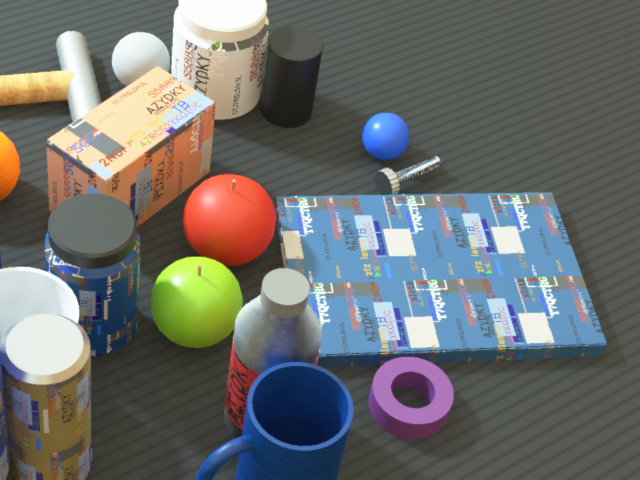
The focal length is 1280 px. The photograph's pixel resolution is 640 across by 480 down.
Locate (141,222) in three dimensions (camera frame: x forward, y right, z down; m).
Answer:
(1.007, -0.141, -0.014)

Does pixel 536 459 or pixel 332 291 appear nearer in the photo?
pixel 536 459

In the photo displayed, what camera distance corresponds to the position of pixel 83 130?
3.150 ft

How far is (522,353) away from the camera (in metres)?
0.960

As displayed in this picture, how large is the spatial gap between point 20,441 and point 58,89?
38.0 centimetres

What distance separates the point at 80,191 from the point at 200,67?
0.536 ft

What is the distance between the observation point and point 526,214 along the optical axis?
41.35 inches

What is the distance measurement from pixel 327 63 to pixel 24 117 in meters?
0.280

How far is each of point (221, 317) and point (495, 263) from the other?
23.8 centimetres

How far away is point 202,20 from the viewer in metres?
1.029

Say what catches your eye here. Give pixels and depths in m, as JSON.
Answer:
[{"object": "can", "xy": [47, 398], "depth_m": 0.750}, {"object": "cylinder", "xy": [291, 76], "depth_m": 1.062}]

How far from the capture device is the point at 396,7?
1241mm

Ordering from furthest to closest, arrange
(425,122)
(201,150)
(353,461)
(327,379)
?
(425,122) > (201,150) > (353,461) > (327,379)

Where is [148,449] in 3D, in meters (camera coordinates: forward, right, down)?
(0.871, -0.117, 0.143)

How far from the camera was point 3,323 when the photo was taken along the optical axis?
88.1 cm

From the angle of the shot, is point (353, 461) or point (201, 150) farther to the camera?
point (201, 150)

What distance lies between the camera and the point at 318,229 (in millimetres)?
1009

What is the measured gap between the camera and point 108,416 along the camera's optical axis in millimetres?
885
